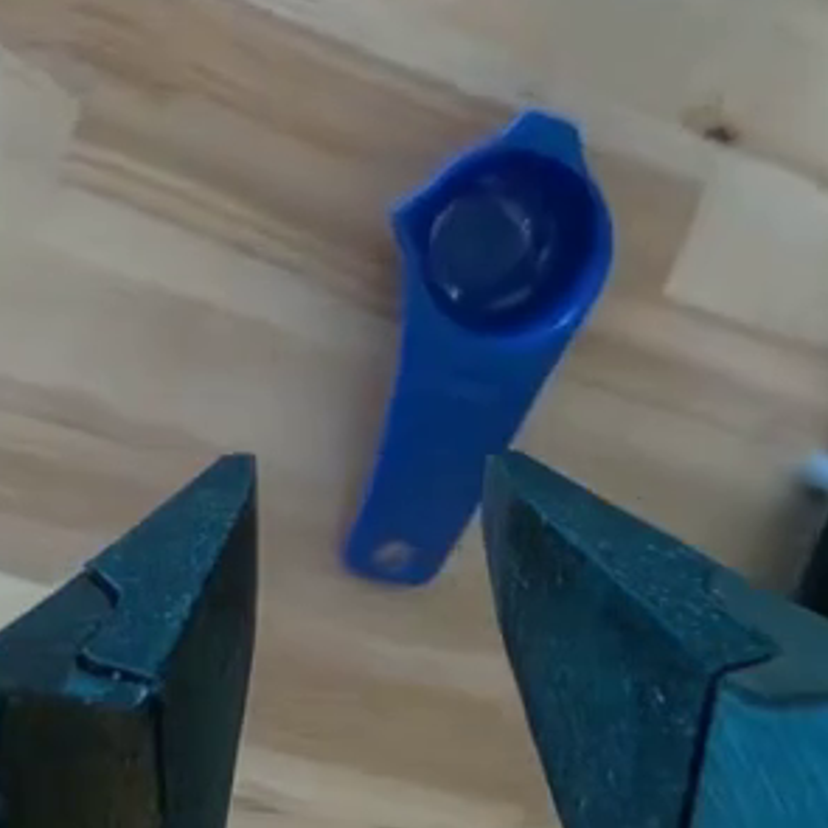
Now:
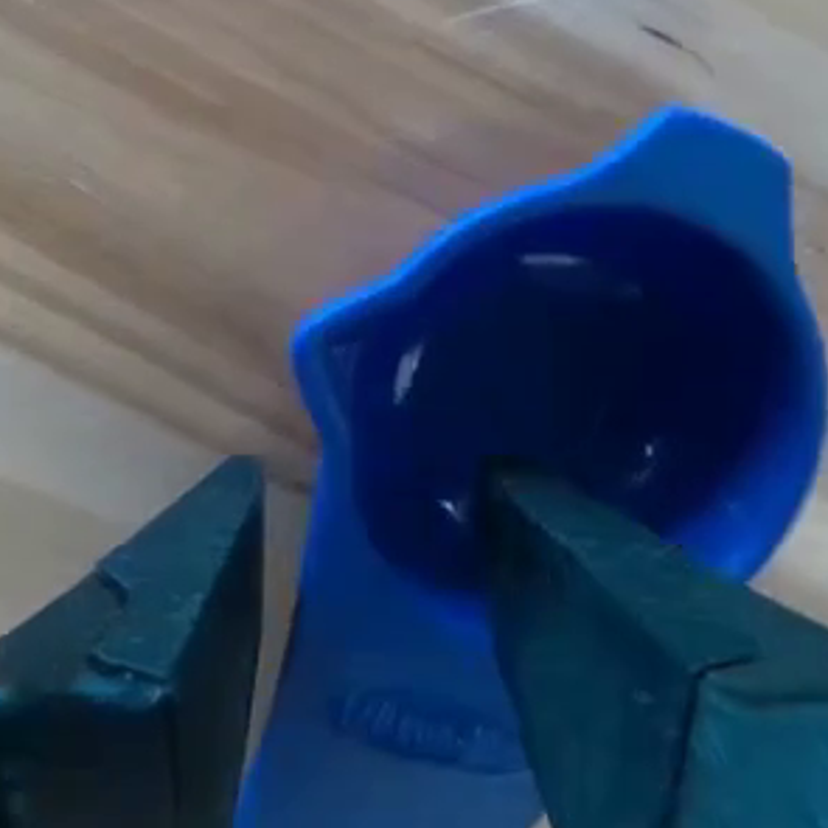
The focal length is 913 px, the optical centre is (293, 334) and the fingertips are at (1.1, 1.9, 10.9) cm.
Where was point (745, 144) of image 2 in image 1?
[564, 125]
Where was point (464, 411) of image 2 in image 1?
[458, 254]
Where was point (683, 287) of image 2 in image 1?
[535, 195]
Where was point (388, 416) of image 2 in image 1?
[431, 247]
